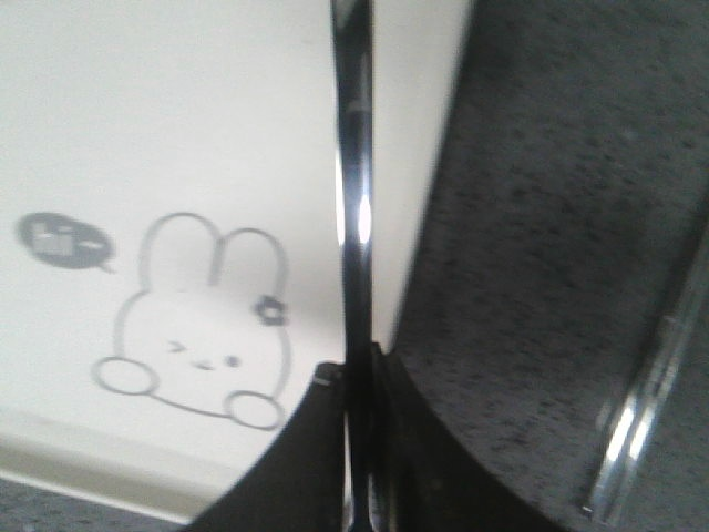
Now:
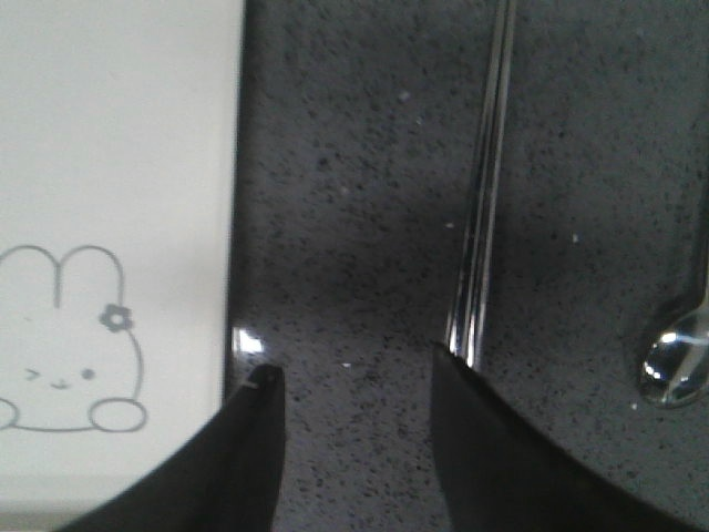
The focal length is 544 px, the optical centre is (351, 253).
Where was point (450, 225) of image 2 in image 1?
[645, 298]
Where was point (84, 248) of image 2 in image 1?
[250, 231]
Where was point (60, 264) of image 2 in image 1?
[222, 241]
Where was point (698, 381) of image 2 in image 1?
out of view
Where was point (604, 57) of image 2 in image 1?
out of view
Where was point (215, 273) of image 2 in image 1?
[381, 291]
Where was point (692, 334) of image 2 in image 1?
out of view
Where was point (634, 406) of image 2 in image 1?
out of view
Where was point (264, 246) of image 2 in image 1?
[435, 272]
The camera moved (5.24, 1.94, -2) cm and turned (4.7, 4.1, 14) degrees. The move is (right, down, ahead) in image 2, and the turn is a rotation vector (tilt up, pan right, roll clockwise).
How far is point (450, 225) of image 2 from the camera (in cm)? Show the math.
Match in image 1: (645, 298)
Lens distortion: small
Without the rotation = (645, 298) rotated by (-4.7, -4.1, -14) degrees = (605, 275)
Shift in x = 605 − 450 = 155 px
Pixels from centre = 605 − 351 = 254 px
Depth = (focal length × move right − pixels from centre × move ahead) / shift = (544 × 5.24 − 254 × (-2)) / 155 = (2850.56 − (-508)) / 155 = 3358.56 / 155 = 21.7 cm
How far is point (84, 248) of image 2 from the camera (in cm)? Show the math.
Match in image 1: (250, 231)
Lens distortion: small
Without the rotation = (250, 231) rotated by (-4.7, -4.1, -14) degrees = (212, 306)
Shift in x = 212 − 84 = 128 px
Pixels from centre = 212 − 351 = -139 px
Depth = (focal length × move right − pixels from centre × move ahead) / shift = (544 × 5.24 − (-139) × (-2)) / 128 = (2850.56 − 278) / 128 = 2572.56 / 128 = 20.1 cm
